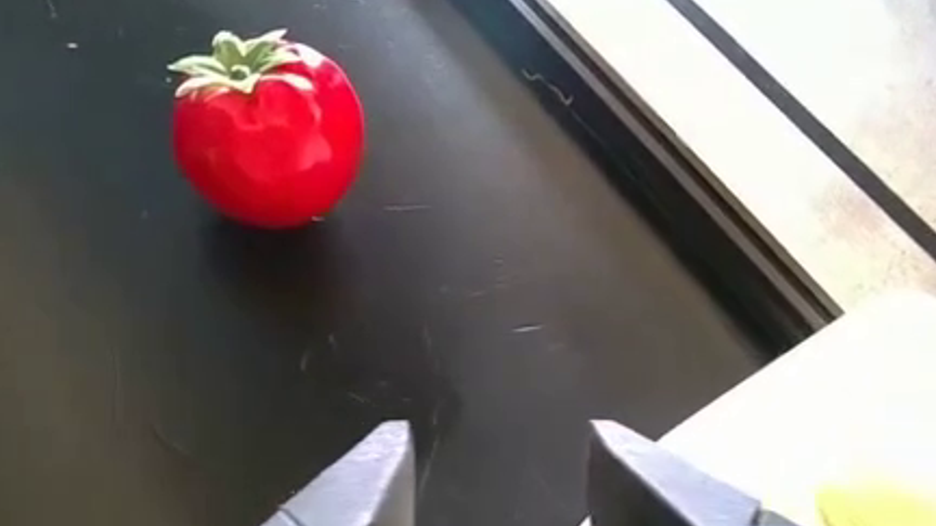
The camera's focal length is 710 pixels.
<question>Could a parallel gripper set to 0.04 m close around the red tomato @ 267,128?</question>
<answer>no</answer>
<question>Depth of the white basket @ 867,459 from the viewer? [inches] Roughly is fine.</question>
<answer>10 in</answer>
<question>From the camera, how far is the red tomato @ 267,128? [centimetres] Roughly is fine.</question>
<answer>24 cm</answer>
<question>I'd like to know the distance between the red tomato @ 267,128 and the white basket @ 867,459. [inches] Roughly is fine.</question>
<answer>10 in</answer>
